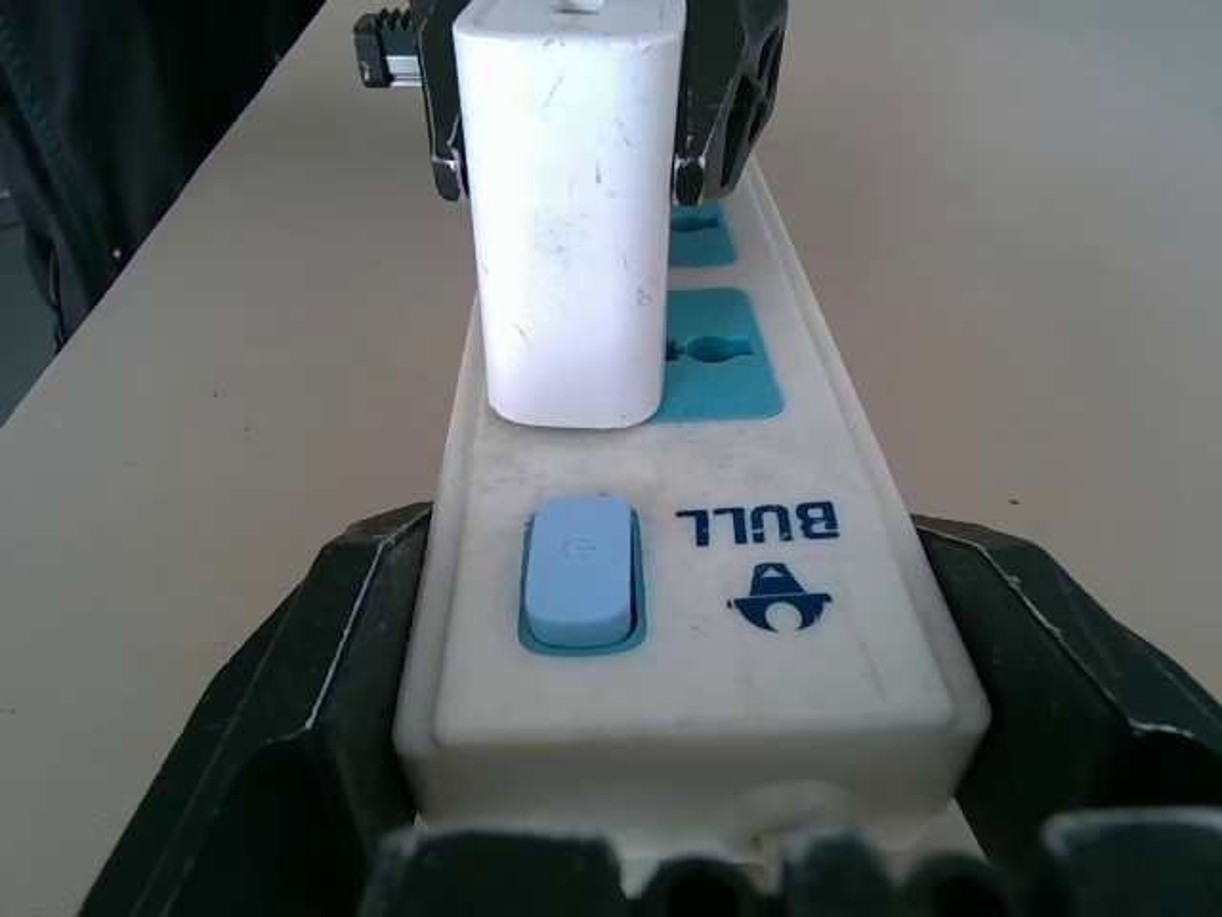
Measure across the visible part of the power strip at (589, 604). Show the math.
Actual size ≈ 5.9 cm
Opposite edges: (404, 683), (891, 477)
Size in the image = √((891 - 404)² + (683 - 477)²) = 529 px
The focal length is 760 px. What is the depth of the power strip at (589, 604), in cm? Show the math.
Distance = focal length × actual size / size in the image = 760 × 5.9 / 529 = 8.5 cm
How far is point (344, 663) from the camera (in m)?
0.063
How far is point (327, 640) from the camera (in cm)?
6.5
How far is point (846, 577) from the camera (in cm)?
7.8
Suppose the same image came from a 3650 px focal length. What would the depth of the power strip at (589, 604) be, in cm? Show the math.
Distance = focal length × actual size / size in the image = 3650 × 5.9 / 529 = 40.7 cm
